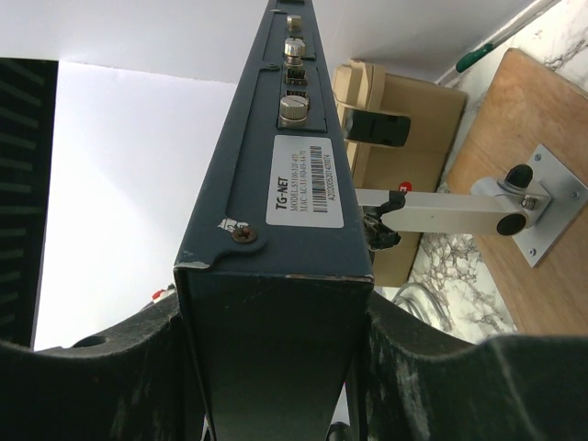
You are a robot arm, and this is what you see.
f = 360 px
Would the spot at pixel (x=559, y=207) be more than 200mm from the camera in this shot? yes
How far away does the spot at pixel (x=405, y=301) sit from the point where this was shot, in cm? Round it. 77cm
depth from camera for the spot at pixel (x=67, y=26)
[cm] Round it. 75cm
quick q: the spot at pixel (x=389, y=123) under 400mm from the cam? no
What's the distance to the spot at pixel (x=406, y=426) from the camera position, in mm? 60mm
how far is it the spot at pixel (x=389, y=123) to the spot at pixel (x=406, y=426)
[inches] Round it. 23in
